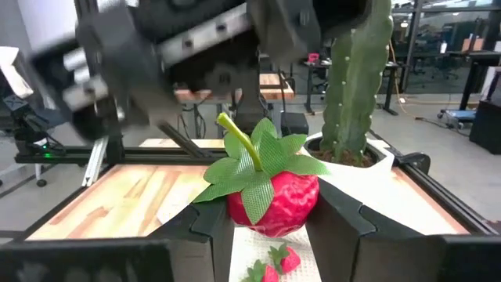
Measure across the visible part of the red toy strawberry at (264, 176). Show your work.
Physical size ≈ 3.6 cm
Edges: (223, 159), (317, 198)
Size in pixels = √((317 - 223)² + (198 - 159)²) = 102 px
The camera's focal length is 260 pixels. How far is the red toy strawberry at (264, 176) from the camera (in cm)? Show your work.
Distance from the camera = focal length × physical size / size in pixels = 260 × 3.6 / 102 = 9.2 cm
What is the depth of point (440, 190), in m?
0.502
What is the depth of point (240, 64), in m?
0.160
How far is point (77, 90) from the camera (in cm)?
14.3
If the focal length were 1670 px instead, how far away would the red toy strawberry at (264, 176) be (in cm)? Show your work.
Distance from the camera = focal length × physical size / size in pixels = 1670 × 3.6 / 102 = 58.9 cm
